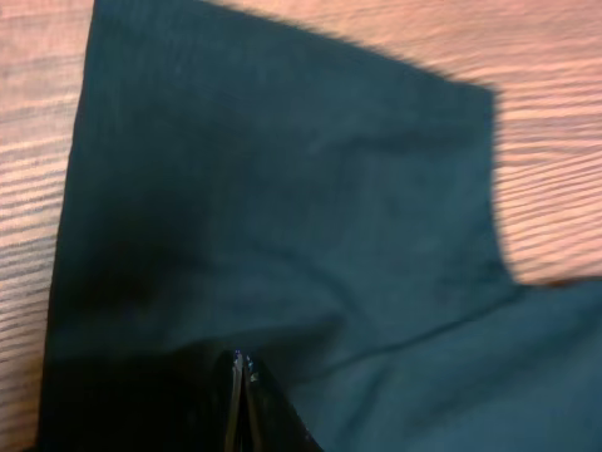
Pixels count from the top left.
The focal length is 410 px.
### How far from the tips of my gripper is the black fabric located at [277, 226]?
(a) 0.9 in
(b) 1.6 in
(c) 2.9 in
c

